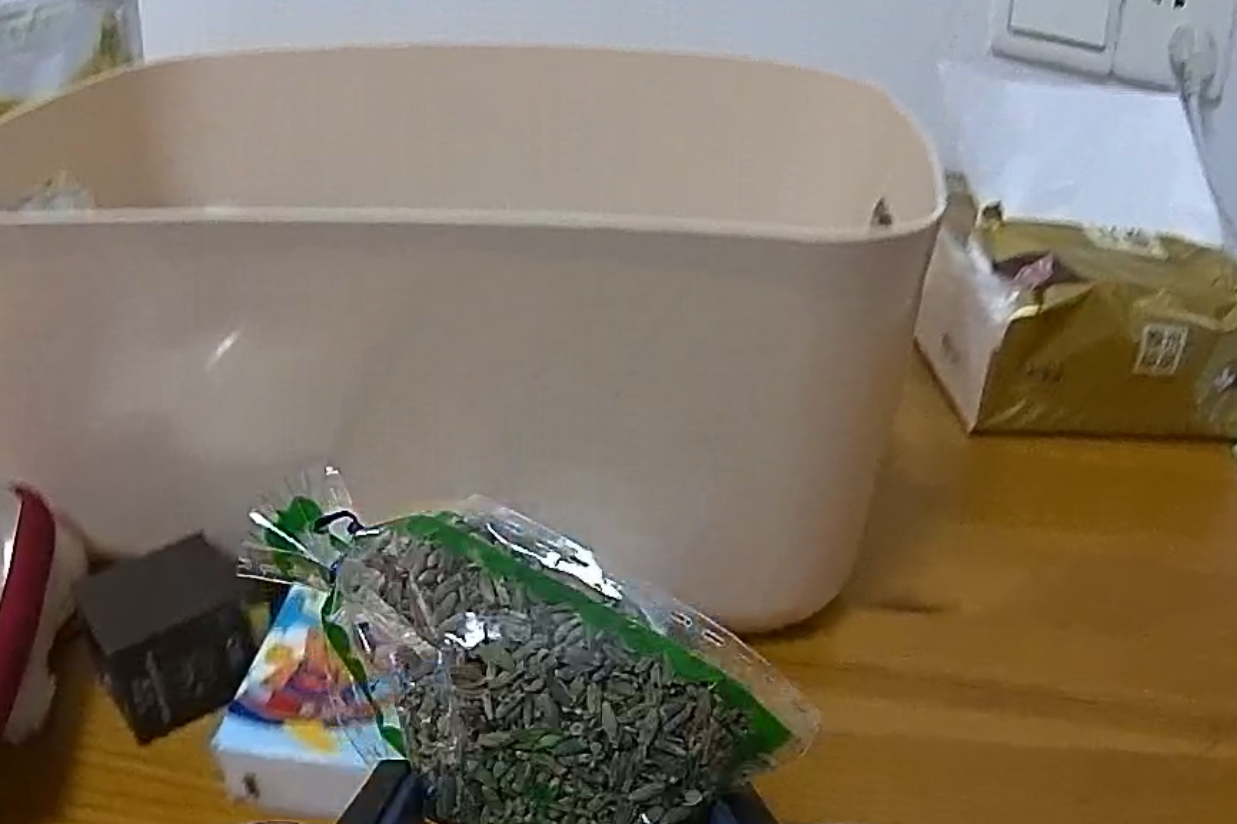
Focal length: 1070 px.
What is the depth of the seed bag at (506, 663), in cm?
13.3
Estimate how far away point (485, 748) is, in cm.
12.1
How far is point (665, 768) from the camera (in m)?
0.12
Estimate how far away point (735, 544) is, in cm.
25.7
